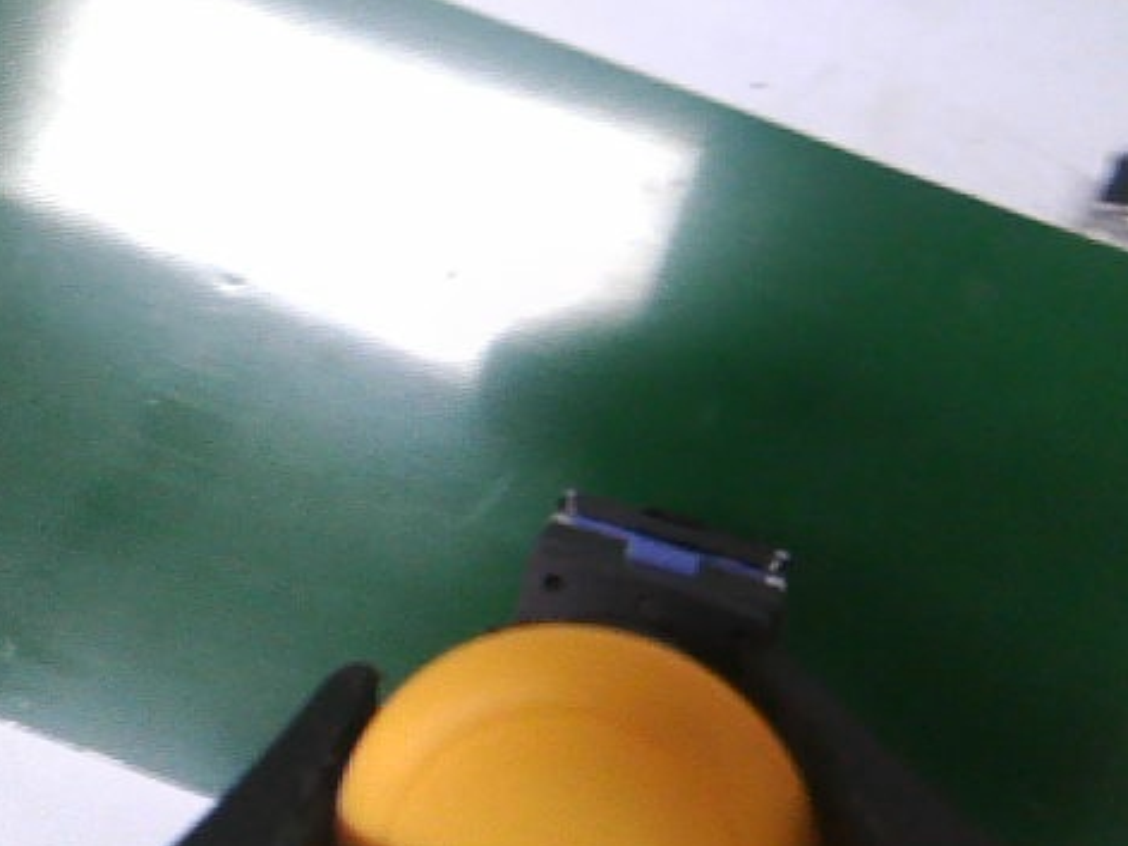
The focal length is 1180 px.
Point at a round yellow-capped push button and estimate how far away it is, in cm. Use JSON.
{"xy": [575, 825], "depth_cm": 8.7}
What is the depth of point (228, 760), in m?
0.219
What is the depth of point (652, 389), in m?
0.211
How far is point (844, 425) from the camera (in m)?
0.210
